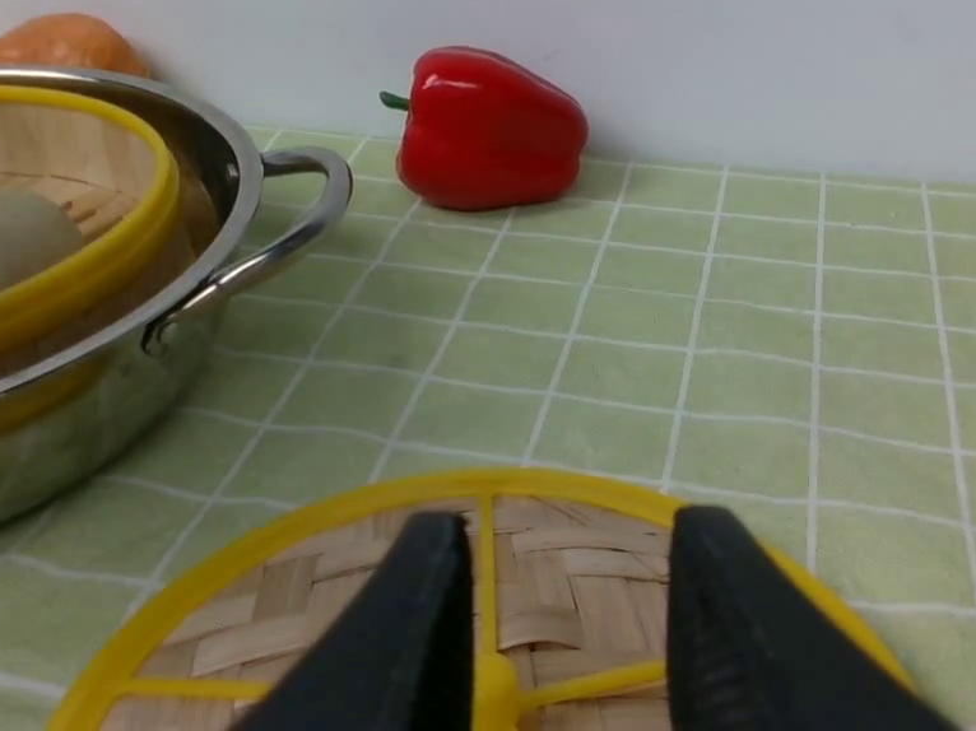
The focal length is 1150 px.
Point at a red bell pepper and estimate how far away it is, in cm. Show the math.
Pixel: (495, 136)
Opposite edges: (403, 137), (582, 112)
Size in pixels = sqrt((582 - 403)^2 + (137 - 112)^2) = 181 px
Real size ≈ 8.3 cm
Distance = focal length * real size / size in pixels = 1150 * 8.3 / 181 = 52.7 cm
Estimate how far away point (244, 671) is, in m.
0.297
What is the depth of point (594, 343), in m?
0.445
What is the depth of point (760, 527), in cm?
35.4
